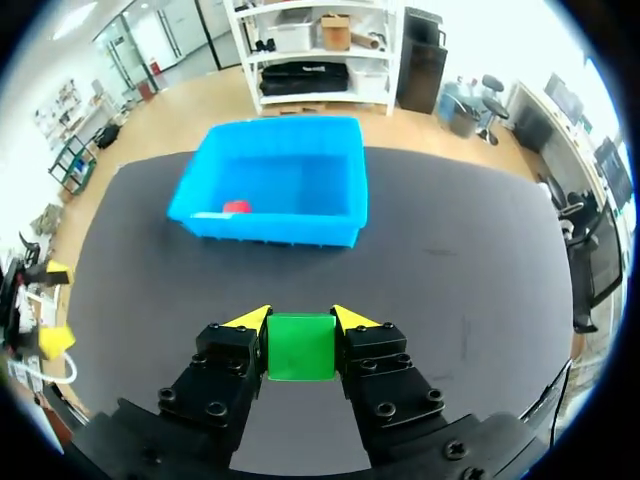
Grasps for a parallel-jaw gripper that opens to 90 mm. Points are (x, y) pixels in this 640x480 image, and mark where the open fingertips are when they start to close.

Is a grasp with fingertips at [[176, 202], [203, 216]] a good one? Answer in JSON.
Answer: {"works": false, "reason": "off_balance"}

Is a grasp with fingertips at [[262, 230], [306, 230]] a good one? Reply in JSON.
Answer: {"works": false, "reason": "too_narrow"}

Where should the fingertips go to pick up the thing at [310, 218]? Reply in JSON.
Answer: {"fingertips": [[260, 252], [266, 208]]}

